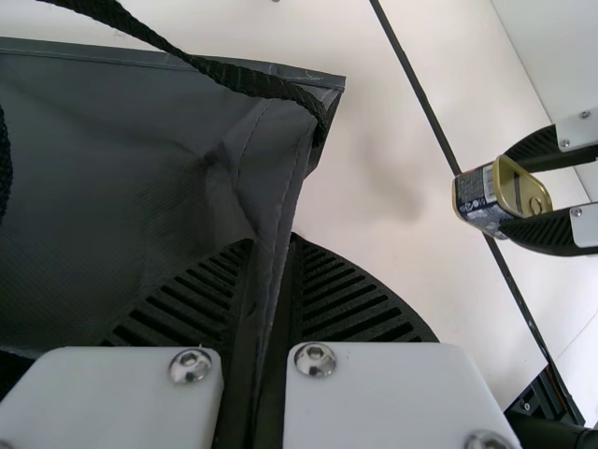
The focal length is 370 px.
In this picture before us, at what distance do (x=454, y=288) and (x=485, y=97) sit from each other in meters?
0.329

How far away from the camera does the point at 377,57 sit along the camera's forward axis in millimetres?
493

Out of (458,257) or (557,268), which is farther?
(557,268)

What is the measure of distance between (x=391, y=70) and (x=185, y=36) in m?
0.274

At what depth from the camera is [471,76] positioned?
582 mm

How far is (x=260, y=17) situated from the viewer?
0.420 metres

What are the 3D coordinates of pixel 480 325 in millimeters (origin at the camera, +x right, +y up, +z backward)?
(229, -135, -456)

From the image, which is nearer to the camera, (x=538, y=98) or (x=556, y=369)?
(x=556, y=369)

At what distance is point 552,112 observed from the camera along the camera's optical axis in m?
0.653

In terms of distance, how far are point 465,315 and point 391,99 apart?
0.961 feet

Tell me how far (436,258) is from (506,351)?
156 millimetres

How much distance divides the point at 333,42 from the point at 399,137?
14.7cm

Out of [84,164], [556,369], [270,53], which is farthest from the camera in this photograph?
[556,369]

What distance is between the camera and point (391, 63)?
502mm

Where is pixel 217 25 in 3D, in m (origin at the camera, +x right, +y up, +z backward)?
(-0.089, 0.209, -0.392)

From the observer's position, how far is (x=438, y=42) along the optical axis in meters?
0.564

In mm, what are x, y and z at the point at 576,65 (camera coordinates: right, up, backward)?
(465, 255, -604)

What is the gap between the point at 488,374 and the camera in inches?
17.42

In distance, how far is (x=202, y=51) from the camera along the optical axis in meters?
0.376

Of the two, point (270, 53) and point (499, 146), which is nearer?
point (270, 53)

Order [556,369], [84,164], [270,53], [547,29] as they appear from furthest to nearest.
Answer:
[547,29], [556,369], [270,53], [84,164]

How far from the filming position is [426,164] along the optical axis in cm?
48.4

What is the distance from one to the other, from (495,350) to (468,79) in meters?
0.405
